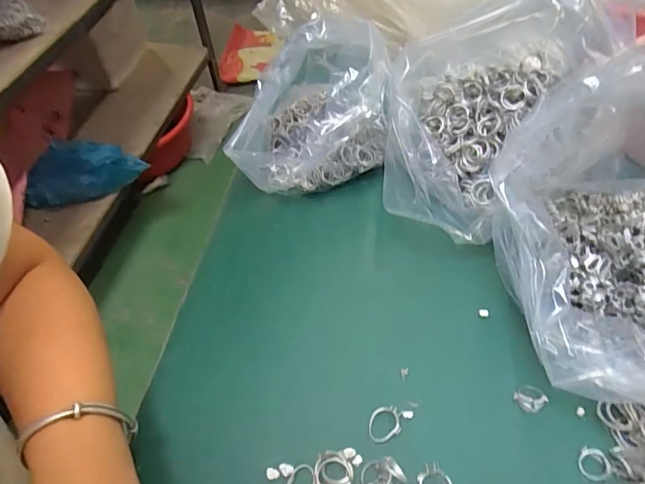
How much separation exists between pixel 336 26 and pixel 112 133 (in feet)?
3.50

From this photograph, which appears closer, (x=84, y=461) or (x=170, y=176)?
(x=84, y=461)

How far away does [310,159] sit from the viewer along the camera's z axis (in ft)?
1.46

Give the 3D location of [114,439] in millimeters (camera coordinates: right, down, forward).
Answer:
(-113, 108, 257)

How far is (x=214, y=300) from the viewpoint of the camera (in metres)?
0.39

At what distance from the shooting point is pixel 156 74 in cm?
152.7

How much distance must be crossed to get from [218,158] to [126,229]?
0.36 metres

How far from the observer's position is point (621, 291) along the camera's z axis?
0.33m

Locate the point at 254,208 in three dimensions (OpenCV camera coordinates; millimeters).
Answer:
(-64, -32, 451)

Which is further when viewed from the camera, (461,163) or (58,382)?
(461,163)

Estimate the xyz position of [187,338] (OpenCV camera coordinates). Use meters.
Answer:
(-0.104, 0.074, 0.365)

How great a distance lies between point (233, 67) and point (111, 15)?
0.57 m

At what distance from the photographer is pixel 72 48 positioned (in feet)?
4.33

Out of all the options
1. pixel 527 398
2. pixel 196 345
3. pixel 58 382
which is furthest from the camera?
pixel 196 345

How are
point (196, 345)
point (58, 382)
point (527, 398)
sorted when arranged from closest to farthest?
1. point (58, 382)
2. point (527, 398)
3. point (196, 345)

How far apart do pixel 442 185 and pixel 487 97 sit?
0.292 feet

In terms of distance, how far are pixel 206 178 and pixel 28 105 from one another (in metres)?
0.49

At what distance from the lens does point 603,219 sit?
1.135 feet

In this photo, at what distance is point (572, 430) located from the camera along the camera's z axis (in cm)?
31.2

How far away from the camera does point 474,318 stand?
370mm

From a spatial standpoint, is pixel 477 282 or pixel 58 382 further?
pixel 477 282

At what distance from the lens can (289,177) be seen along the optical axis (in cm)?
44.8

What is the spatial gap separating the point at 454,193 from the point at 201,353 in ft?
0.83
